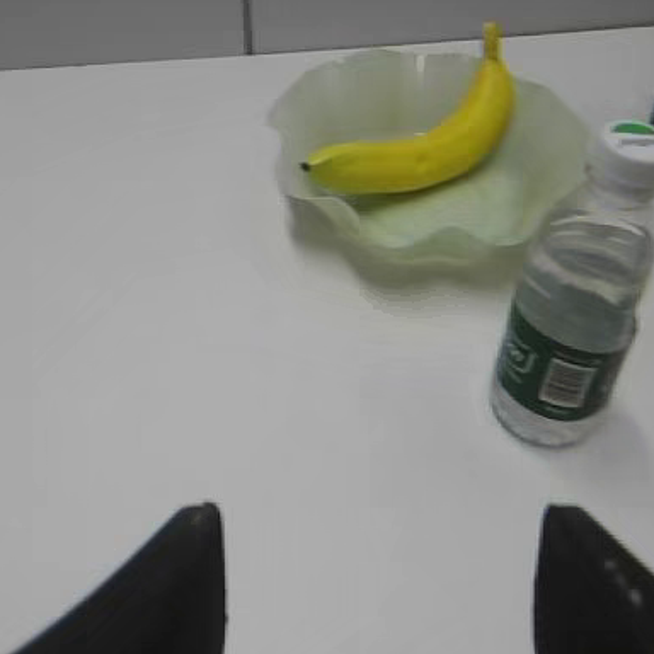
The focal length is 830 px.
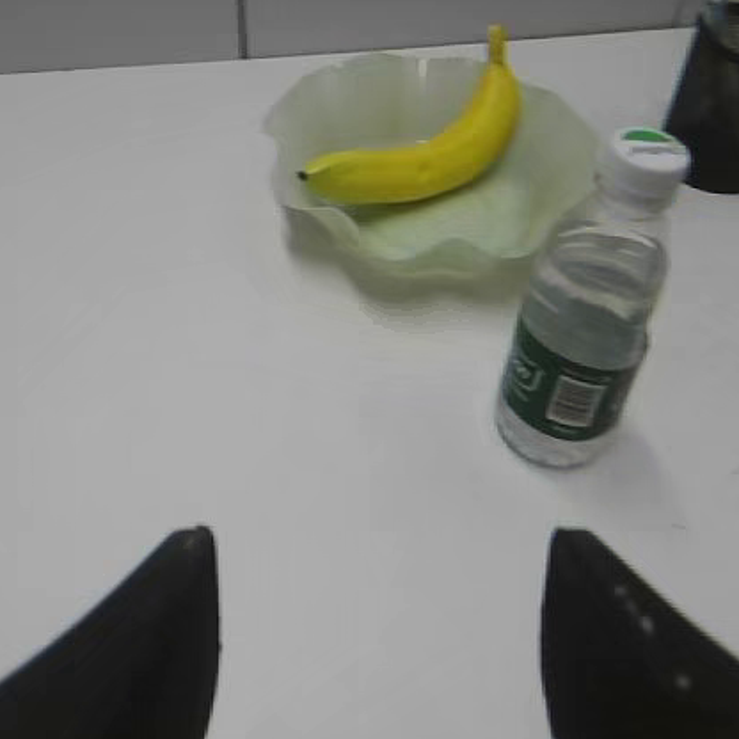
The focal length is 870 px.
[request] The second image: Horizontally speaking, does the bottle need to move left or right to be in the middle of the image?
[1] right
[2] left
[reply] 2
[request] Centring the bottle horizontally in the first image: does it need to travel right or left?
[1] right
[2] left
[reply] 2
